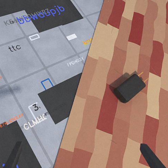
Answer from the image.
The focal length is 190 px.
left or right of the gripper, the plug?
Answer:
Right
Along the approach vector, what's the offset from the TCP to the plug? No need to be exact.
Answer:
18cm
